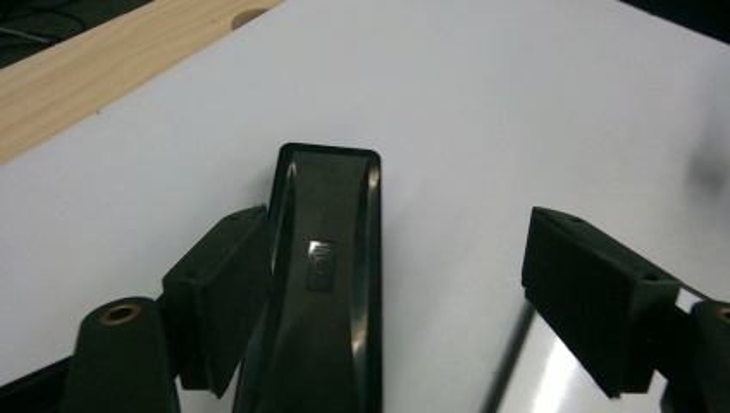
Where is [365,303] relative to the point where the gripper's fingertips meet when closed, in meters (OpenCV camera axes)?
(-0.009, 0.030, 0.030)

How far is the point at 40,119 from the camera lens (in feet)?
0.744

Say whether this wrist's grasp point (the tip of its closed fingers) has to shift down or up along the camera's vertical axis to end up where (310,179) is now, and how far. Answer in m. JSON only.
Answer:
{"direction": "up", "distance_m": 0.020}

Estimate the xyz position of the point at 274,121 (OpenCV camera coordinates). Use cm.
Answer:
(-5.5, -5.1, 22.5)

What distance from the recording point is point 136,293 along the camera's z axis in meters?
0.162

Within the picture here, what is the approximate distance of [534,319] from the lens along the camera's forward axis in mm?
175

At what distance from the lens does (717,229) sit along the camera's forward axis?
22.3 cm

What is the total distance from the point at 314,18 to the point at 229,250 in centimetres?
25.8

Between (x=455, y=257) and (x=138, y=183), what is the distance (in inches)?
6.58

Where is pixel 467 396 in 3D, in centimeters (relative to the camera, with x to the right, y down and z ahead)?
(4.3, 8.0, 15.7)

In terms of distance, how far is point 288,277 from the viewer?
0.475ft

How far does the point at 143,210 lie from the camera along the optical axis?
0.602ft

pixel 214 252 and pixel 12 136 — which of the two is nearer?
pixel 214 252

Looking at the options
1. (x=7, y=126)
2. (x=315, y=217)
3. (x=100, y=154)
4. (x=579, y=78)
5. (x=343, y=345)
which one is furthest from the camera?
(x=579, y=78)

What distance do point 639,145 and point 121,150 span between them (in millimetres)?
325

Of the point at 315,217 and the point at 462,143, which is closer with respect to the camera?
the point at 315,217

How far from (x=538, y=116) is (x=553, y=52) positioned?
0.269ft

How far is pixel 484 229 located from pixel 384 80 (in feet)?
0.407

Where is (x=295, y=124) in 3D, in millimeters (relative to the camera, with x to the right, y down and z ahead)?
(-42, -49, 225)

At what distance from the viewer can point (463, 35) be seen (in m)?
0.296

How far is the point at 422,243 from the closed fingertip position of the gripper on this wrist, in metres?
0.083

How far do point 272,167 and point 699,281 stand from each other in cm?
24.1

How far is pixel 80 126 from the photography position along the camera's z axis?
0.206 metres

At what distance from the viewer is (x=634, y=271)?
6.7cm

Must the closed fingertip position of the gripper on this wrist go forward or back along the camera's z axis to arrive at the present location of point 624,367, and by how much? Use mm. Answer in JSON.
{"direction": "back", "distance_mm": 45}

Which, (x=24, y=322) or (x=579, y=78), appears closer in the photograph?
(x=24, y=322)

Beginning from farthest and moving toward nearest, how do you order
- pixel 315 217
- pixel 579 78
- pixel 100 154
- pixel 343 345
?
pixel 579 78 > pixel 100 154 > pixel 315 217 > pixel 343 345
